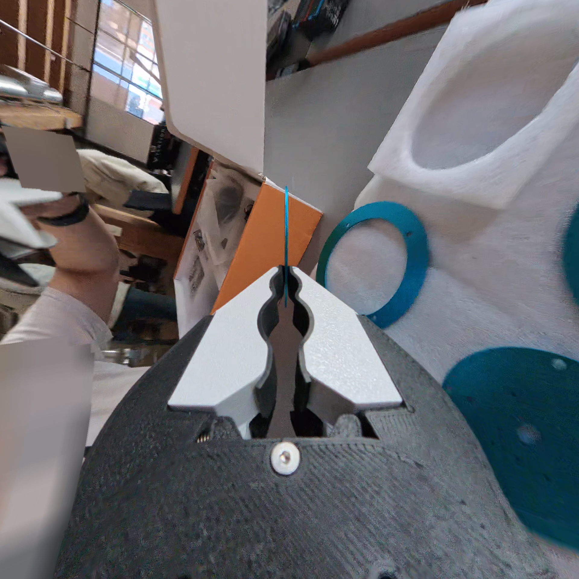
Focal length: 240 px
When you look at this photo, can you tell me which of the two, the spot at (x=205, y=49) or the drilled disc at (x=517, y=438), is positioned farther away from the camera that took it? The spot at (x=205, y=49).
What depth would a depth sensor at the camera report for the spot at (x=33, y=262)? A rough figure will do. 141 cm.
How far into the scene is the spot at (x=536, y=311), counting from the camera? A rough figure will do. 12 cm.
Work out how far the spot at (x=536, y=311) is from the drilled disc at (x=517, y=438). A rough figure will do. 6 cm.
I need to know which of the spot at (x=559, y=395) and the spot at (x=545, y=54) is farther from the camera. The spot at (x=545, y=54).
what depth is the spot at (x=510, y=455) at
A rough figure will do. 12 cm.
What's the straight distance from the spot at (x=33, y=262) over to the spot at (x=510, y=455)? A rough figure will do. 207 cm.
